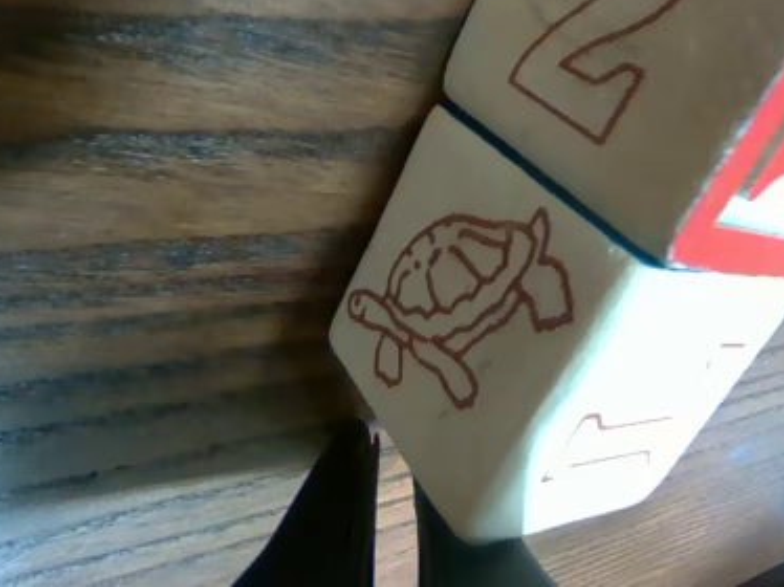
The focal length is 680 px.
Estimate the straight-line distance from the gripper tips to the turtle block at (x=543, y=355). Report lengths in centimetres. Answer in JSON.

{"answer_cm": 4.6}

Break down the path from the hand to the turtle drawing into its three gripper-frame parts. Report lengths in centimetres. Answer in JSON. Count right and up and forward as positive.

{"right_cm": 0.9, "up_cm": 3.9, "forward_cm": -1.7}

